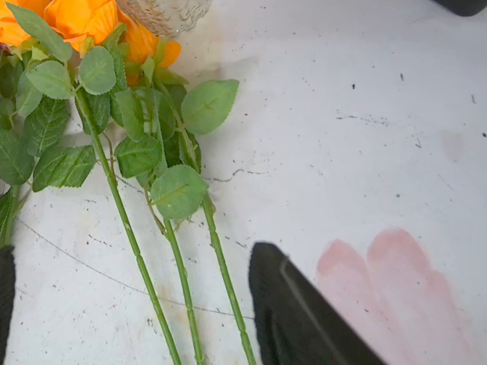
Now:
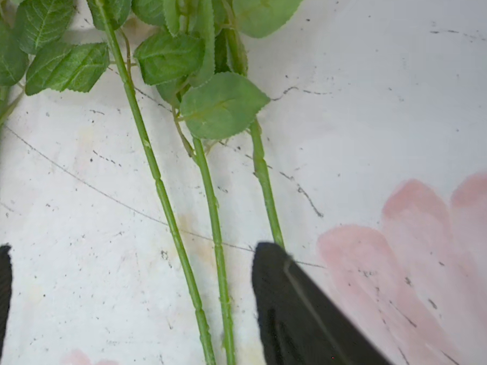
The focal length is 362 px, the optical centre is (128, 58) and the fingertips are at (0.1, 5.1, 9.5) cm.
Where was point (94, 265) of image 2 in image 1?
[94, 336]
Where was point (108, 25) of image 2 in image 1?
[93, 130]
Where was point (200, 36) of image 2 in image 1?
[158, 138]
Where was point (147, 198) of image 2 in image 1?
[133, 272]
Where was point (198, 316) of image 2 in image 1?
out of view
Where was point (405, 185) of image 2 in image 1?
[331, 245]
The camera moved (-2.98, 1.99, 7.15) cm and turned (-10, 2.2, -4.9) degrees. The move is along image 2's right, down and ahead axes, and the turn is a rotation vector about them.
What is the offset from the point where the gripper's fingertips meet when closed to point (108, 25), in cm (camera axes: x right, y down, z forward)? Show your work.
In image 1: (93, 130)
Lens distortion: small, but non-square pixels can throw off triangulation
Depth: about 23.0 cm
Right of the camera = (x - centre x) * depth / focal length = (108 - 128) * 23.0 / 362 = -1.3 cm
Down from the camera = (y - centre y) * depth / focal length = (25 - 58) * 23.0 / 362 = -2.1 cm
From the fingertips = (right, down, depth) - fingertips = (-1.3, -2.1, 23.0) - (0.1, 5.1, 9.5) = (-1.4, -7.2, 13.5) cm
Would closing now pinch that exact spot? no
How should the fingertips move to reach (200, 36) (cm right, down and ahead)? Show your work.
In image 1: (158, 138)
Lens distortion: small
Without the rotation = (158, 138) rotated by (10, -2.2, 4.9) degrees = (139, 75)
Parallax in x = 139 - 200 = -61 px
Pixels from centre = 139 - 128 = 11 px
Depth = (focal length * move right - pixels from centre * move ahead) / parallax = (362 * (-2.98) - 11 * 7.15) / (-61) = (-1078.76 - 78.65) / (-61) = -1157.41 / (-61) = 19.0 cm
Right of the camera = (x - centre x) * depth / focal length = (200 - 128) * 19.0 / 362 = 3.8 cm
Down from the camera = (y - centre y) * depth / focal length = (36 - 58) * 19.0 / 362 = -1.2 cm
From the fingertips = (right, down, depth) - fingertips = (3.8, -1.2, 19.0) - (0.1, 5.1, 9.5) = (3.7, -6.3, 9.5) cm
Would closing now pinch that exact spot? no
